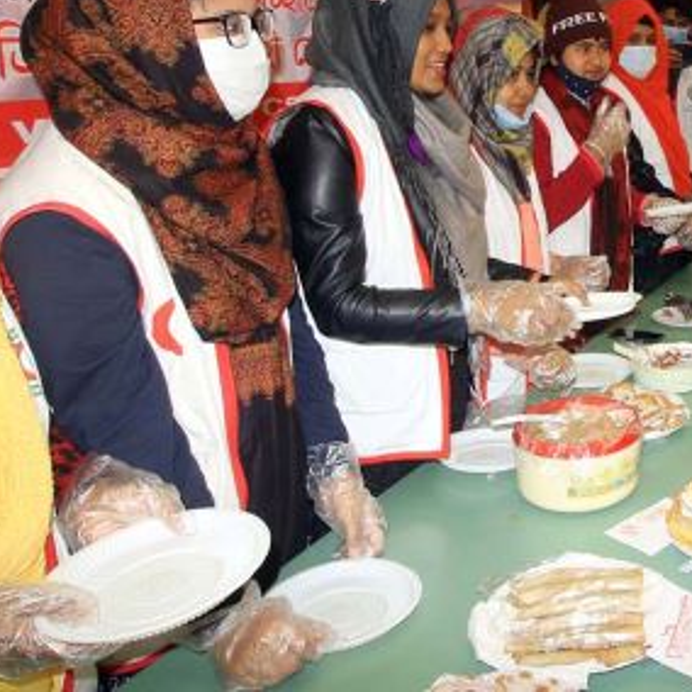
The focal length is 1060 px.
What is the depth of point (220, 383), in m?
1.39
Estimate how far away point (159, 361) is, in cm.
134.1
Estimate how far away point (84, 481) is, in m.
1.25
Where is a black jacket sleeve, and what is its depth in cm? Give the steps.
Pixel: (347, 249)
Edges: (283, 127), (405, 342)
Span in pixels = √((405 − 283)² + (342 − 127)²) = 247 px
Physical span ≈ 36.6 cm
Distance from the camera = focal length × physical span ÷ span in pixels = 1060 × 36.6 ÷ 247 = 157.1 cm
